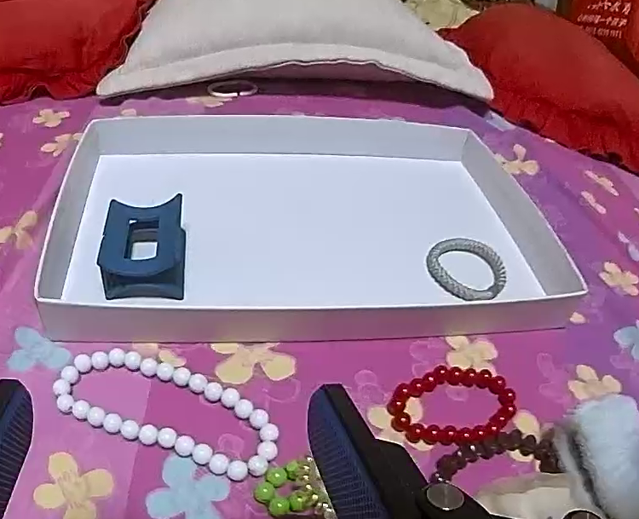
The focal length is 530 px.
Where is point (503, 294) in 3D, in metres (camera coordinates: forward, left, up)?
(0.346, -0.128, -0.023)

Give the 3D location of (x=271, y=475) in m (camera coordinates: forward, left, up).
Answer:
(0.219, 0.017, -0.095)

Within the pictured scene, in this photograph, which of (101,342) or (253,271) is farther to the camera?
(253,271)

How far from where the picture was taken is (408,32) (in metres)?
0.534

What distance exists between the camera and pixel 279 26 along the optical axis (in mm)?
500

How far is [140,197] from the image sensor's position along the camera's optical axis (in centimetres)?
36.4

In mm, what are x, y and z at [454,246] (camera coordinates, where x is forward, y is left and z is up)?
(369, -98, 9)

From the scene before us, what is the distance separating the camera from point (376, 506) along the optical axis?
0.082 m

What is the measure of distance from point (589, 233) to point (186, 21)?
0.437 metres

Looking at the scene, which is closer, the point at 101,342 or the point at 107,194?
the point at 101,342

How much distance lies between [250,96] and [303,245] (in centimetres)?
24.1

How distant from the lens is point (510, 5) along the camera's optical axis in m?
0.704

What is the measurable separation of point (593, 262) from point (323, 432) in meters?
0.371

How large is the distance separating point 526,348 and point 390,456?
0.831 ft

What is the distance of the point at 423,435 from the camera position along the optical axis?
251 millimetres

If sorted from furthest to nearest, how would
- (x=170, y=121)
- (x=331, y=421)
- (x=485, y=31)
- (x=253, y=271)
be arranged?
(x=485, y=31) → (x=170, y=121) → (x=253, y=271) → (x=331, y=421)

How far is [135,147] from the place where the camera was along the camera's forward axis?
0.405m

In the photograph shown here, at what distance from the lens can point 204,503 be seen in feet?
0.687

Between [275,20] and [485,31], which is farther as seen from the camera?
[485,31]

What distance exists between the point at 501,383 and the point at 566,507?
0.300 ft

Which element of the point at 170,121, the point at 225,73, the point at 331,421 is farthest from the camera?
the point at 225,73

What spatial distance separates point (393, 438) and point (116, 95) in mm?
422

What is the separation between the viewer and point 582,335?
332 mm
